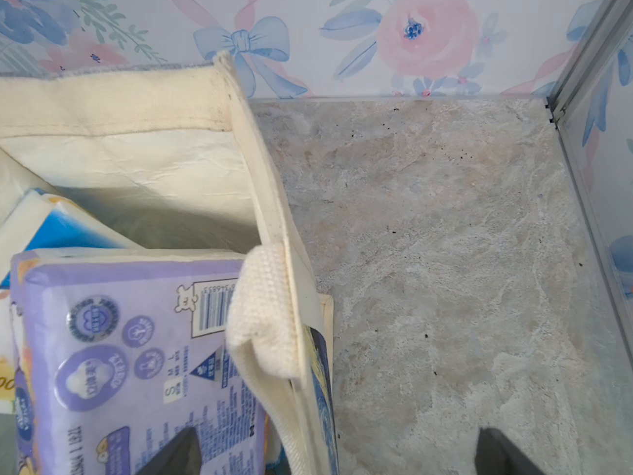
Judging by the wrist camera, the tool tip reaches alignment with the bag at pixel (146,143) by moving up.
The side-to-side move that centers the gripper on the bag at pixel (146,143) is ten centimetres left.
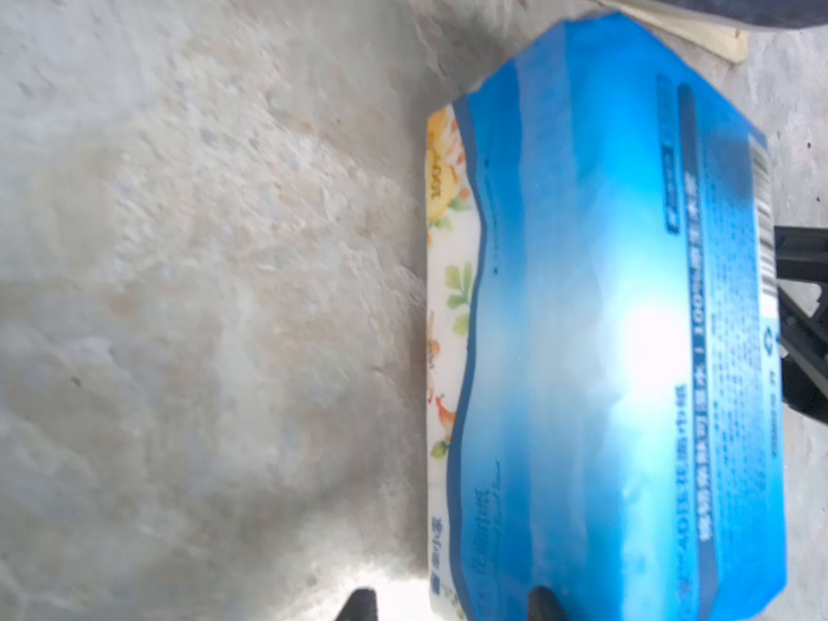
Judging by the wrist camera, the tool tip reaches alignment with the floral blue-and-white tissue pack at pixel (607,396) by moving up.
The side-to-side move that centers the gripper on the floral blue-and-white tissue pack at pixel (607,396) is three centimetres right.
